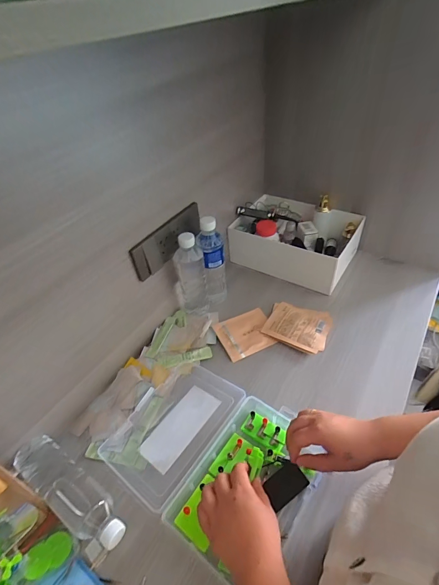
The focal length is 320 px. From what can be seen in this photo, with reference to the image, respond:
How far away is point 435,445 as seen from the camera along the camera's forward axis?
24.3cm

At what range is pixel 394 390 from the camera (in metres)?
0.652

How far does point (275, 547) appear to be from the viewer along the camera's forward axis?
1.157ft

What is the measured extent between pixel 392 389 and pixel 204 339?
40.4 centimetres

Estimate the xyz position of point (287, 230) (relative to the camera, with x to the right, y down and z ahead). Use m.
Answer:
(0.177, -0.161, 0.818)

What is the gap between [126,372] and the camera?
0.636 meters

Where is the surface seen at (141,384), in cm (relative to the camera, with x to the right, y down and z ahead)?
(-15.1, 17.6, 60.7)

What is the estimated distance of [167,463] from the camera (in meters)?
0.506

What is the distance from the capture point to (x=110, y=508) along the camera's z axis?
0.463 m

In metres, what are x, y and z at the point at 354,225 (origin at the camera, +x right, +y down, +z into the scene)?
(0.343, -0.170, 0.803)

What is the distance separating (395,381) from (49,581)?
0.670 meters

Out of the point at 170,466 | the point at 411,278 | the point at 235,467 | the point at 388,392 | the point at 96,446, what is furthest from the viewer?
the point at 411,278

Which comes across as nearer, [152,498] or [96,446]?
[152,498]

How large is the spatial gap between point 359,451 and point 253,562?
18.2 centimetres

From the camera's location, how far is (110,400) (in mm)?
603

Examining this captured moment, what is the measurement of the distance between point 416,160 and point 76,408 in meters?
1.038

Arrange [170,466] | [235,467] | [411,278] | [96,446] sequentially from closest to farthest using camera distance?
[235,467], [170,466], [96,446], [411,278]

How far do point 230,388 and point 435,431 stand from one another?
0.368 metres

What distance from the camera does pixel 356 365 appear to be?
0.672 metres

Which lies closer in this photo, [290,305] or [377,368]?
[377,368]

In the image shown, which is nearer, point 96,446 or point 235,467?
point 235,467

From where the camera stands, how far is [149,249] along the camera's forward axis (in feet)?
1.959

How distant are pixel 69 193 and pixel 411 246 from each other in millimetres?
800
